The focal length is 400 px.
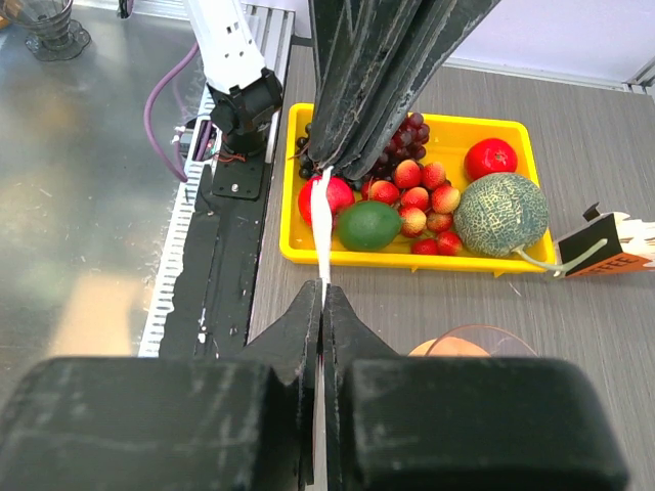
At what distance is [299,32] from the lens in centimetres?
77.5

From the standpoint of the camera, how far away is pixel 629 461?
1.669 feet

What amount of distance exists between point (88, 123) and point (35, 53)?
16.8 cm

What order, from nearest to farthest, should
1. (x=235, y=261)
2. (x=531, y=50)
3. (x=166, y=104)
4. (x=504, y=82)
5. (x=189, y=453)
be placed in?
(x=189, y=453)
(x=235, y=261)
(x=166, y=104)
(x=504, y=82)
(x=531, y=50)

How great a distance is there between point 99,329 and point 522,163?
25.04 inches

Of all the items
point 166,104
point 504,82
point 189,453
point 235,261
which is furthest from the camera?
point 504,82

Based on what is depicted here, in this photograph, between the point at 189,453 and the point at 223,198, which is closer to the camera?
the point at 189,453

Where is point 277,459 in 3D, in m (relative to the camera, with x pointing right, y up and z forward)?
(-0.007, -0.028, 0.053)

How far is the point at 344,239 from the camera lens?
1.684ft

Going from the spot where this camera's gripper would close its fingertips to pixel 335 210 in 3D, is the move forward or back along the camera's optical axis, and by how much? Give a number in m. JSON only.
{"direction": "forward", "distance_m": 0.378}

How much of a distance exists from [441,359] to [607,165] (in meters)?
0.82

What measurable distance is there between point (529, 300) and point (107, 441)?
63.3cm

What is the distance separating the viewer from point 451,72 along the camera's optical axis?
2.420 feet

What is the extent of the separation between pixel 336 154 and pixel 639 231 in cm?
53.6

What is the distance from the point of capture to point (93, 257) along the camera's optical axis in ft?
1.76

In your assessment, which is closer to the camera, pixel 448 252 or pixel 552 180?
pixel 448 252

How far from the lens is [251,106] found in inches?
19.69

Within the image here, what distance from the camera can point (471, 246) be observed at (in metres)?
0.54

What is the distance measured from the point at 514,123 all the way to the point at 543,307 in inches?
11.23

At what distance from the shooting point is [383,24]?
4.45 inches

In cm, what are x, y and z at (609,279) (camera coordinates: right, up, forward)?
(42.8, -5.3, 60.6)

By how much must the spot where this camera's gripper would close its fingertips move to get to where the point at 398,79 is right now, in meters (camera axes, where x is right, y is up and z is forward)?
(0.024, 0.069, -0.027)

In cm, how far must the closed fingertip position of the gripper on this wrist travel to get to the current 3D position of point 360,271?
42.3

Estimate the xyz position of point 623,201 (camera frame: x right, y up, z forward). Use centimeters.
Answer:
(49.4, 7.4, 66.5)

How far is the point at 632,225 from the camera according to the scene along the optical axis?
50.8cm

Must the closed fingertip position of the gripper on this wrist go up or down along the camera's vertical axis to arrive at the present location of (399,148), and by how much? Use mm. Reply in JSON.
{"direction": "up", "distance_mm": 150}

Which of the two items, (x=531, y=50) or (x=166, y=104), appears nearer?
(x=166, y=104)
